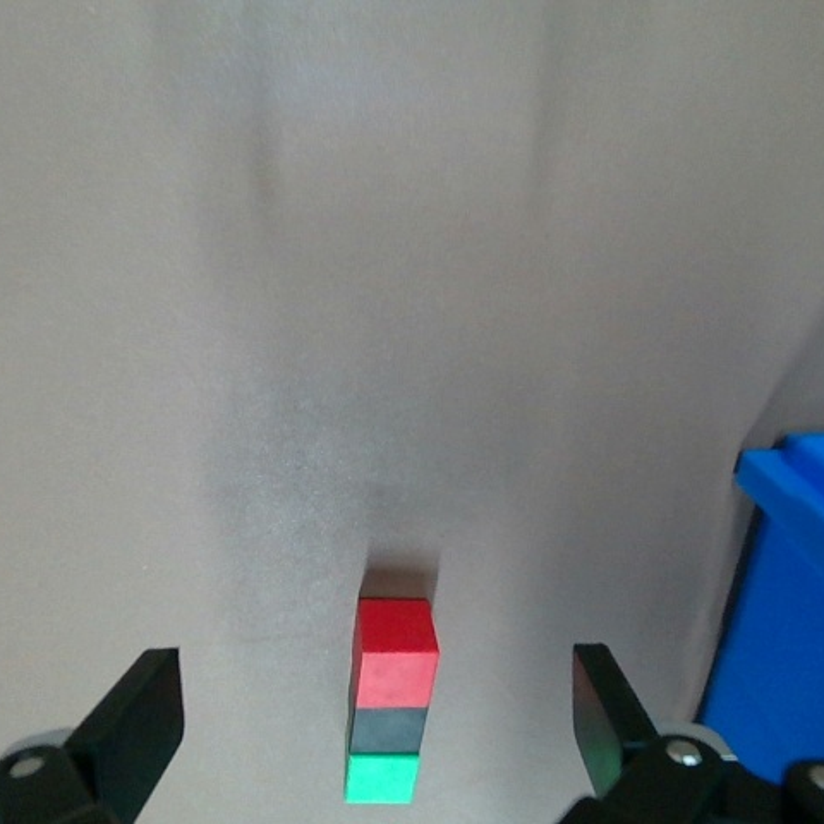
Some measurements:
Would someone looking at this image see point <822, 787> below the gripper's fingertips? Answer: Yes.
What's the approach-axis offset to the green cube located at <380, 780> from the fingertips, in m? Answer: Roughly 0.147 m ahead of the tips.
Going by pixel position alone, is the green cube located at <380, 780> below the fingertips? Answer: Yes.
